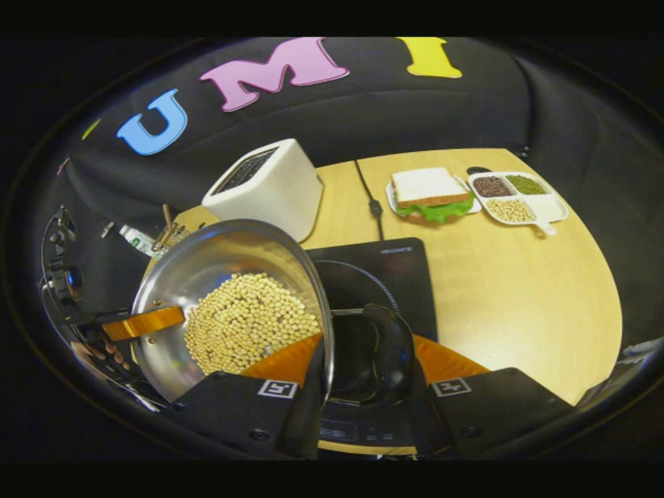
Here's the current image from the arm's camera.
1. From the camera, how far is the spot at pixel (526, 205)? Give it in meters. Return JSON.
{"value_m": 0.201}
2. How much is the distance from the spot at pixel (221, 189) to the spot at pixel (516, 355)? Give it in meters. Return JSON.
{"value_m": 0.454}
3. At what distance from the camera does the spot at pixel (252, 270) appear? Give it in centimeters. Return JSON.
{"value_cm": 22.2}
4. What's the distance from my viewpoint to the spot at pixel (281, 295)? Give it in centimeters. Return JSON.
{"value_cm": 20.0}
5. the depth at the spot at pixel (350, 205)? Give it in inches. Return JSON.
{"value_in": 13.7}
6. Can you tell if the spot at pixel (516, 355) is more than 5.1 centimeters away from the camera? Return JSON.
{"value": true}
